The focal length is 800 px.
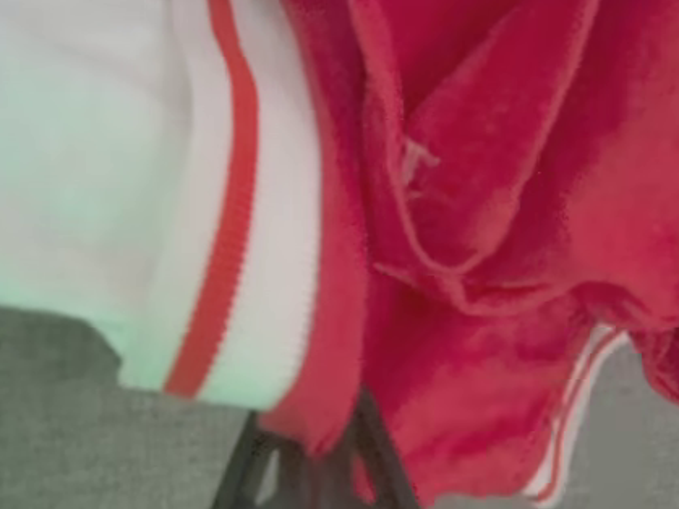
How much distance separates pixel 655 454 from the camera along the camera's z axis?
0.211 meters

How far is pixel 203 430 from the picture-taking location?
13.6cm

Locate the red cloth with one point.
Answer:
[671,62]

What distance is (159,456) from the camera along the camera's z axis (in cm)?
13.3

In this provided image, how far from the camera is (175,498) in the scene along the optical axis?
0.136 m

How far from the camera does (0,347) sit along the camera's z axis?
0.117m

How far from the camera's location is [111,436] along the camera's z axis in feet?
0.419
